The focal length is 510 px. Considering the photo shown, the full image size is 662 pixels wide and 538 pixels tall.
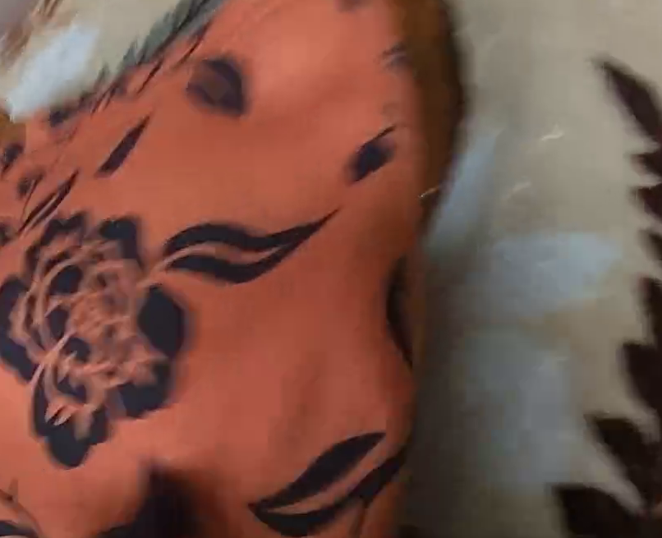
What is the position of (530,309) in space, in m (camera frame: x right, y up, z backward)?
(0.045, -0.008, -0.108)

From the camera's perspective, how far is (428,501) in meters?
0.099

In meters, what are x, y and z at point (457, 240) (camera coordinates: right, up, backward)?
(0.031, 0.008, -0.121)

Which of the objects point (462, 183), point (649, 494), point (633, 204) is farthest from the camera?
point (462, 183)

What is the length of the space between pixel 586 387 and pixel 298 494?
6.5 centimetres

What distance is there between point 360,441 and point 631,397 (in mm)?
60

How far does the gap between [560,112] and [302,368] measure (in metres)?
0.094

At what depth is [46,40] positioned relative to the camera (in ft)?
0.860

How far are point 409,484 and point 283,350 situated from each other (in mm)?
40

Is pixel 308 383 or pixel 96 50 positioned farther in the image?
pixel 96 50

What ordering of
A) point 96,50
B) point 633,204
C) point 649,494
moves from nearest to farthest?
point 649,494 < point 633,204 < point 96,50

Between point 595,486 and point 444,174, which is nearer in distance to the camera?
point 595,486

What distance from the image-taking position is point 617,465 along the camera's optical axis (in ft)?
0.290

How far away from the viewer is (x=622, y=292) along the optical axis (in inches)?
3.94

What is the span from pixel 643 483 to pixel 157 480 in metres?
0.110

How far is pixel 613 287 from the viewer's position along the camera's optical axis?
3.99 inches

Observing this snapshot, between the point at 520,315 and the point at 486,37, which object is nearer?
the point at 520,315

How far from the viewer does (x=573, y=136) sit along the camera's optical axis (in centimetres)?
11.7

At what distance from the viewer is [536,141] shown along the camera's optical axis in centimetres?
12.1

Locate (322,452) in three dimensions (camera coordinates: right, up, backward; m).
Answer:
(-0.001, -0.036, -0.096)

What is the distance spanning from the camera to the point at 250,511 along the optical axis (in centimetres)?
9.6

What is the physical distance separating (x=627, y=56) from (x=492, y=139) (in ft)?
0.171

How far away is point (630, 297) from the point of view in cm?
9.9
